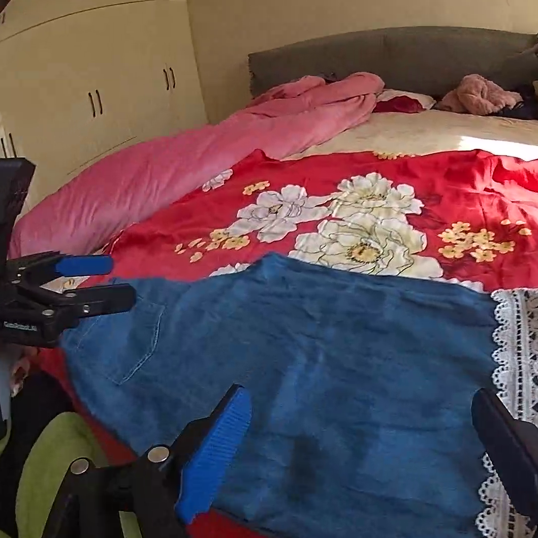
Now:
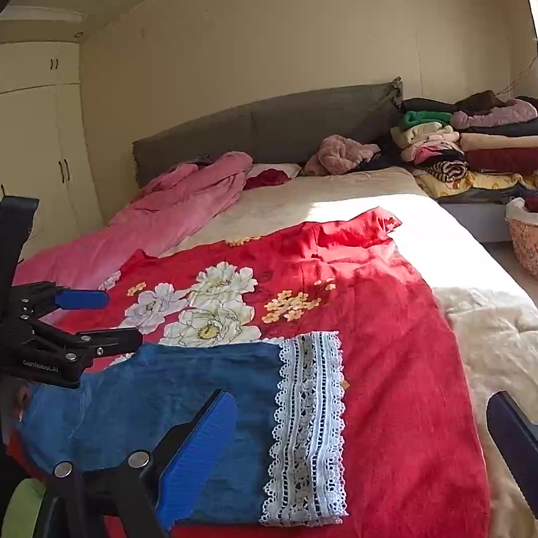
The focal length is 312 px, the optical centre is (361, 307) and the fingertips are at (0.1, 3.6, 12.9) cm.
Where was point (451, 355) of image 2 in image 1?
out of view
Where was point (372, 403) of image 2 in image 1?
out of view
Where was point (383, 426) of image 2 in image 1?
out of view
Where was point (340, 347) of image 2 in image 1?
out of view
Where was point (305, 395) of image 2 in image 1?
out of view
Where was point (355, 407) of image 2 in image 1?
out of view
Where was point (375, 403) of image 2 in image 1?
out of view
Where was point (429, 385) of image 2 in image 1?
out of view
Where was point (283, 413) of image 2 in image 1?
[505, 402]
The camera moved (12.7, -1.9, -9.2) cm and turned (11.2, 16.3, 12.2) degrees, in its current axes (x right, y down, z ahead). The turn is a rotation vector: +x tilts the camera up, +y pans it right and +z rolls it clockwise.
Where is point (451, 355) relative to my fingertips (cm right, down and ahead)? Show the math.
In image 1: out of view, so can't triangulate
Depth by eye: about 32.5 cm
Right of the camera: about 9.8 cm
Down from the camera: about 5.2 cm
From the fingertips = (right, down, depth) - fingertips = (9.8, 5.2, 32.5) - (0.1, 3.6, 12.9) = (9.7, 1.6, 19.6) cm
Is that point where the fingertips would close? no
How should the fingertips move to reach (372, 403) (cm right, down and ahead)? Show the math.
In image 1: out of view, so can't triangulate
Depth by eye: about 28.3 cm
Right of the camera: about 1.1 cm
Down from the camera: about 9.0 cm
From the fingertips = (right, down, depth) - fingertips = (1.1, 9.0, 28.3) - (0.1, 3.6, 12.9) = (1.0, 5.4, 15.4) cm
Is that point where the fingertips would close? no
